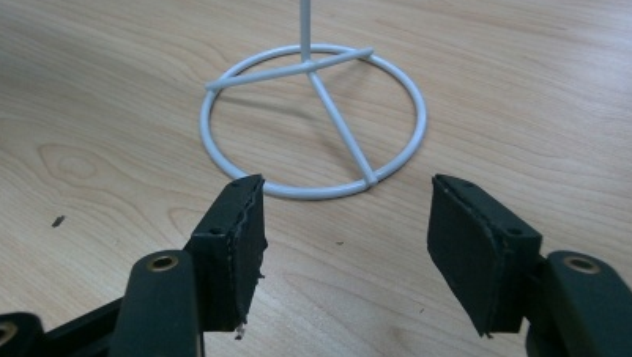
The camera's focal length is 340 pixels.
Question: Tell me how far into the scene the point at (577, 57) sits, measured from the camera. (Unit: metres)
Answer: around 0.246 m

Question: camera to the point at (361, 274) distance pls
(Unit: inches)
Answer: around 5.8 in

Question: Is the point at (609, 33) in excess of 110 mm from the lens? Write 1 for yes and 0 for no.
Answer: 1

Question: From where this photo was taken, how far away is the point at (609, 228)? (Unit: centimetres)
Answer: around 15.9 cm

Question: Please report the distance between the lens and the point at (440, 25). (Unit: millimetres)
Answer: around 276 mm

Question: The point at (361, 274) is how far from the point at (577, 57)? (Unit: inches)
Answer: around 9.3 in

